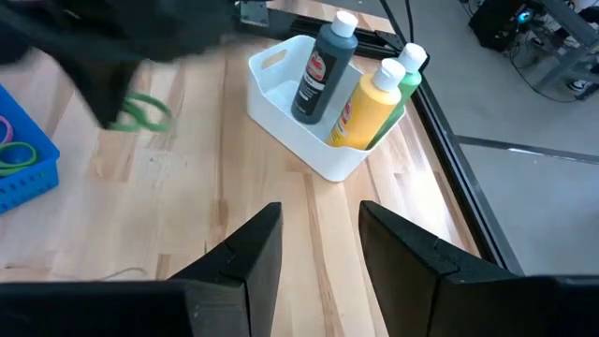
Q1. how far do the fingers have to go forward to get to the white tub at pixel (x=304, y=140)
(in millimeters)
A1. 282 mm.

